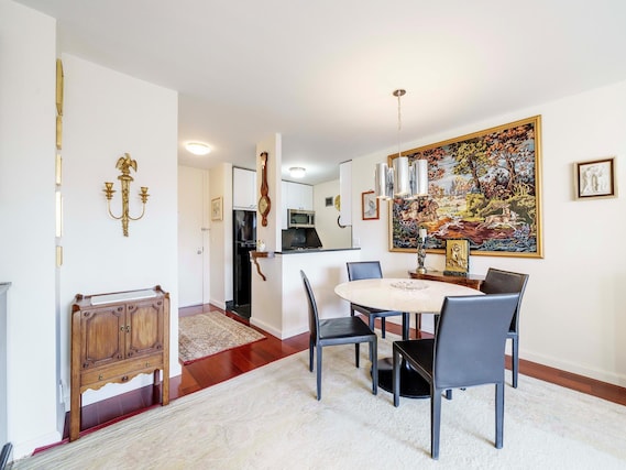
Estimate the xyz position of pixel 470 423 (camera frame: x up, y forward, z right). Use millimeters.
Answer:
(-1221, 1646, 1023)

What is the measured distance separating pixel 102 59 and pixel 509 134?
360cm

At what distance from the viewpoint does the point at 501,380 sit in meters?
1.43

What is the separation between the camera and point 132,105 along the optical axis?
207cm

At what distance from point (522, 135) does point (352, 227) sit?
235cm

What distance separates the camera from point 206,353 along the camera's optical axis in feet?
8.71

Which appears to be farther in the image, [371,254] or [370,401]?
[371,254]

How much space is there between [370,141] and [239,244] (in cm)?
266

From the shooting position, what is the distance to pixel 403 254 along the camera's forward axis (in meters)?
3.48

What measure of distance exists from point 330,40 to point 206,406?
2.61m

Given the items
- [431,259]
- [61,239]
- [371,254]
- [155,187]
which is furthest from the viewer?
[371,254]

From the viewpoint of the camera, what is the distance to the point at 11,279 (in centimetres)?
139

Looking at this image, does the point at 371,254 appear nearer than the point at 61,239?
No

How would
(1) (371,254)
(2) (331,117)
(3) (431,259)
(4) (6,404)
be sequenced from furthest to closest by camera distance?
(1) (371,254), (3) (431,259), (2) (331,117), (4) (6,404)

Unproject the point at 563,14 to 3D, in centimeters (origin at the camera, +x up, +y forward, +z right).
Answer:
(123, 141, 140)

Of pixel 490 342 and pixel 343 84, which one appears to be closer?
pixel 490 342

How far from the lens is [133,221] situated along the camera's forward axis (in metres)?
2.08

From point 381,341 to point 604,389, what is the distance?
1.78 m

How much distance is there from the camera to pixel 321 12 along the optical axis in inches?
55.8

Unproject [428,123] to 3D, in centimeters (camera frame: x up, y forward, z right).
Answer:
(125, 286, 130)

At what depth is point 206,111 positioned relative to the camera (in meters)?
2.60

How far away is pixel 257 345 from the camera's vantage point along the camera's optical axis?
9.44ft

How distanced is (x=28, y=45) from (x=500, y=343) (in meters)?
3.10
